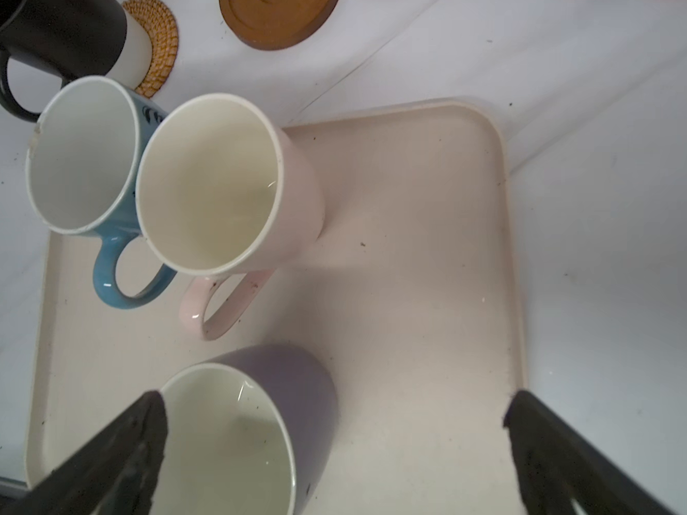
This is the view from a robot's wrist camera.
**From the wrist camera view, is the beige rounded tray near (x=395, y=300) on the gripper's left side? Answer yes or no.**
no

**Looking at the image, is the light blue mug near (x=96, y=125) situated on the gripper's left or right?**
left

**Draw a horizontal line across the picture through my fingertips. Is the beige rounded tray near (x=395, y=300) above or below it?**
above

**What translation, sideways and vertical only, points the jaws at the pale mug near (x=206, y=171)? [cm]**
7.1 centimeters left; 1.7 centimeters up

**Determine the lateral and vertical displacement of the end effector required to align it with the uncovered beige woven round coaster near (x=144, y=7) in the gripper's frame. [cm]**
17.6 centimeters left; 10.3 centimeters up

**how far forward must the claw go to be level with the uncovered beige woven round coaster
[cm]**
32.1 centimeters

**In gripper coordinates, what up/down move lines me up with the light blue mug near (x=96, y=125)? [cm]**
3.6 centimeters up

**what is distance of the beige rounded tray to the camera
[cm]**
22.8 centimeters

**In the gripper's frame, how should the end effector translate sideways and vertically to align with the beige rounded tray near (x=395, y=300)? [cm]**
4.4 centimeters right; 6.3 centimeters down

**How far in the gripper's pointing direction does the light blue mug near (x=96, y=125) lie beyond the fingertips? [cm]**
15.6 centimeters

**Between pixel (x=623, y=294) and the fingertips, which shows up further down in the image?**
the fingertips

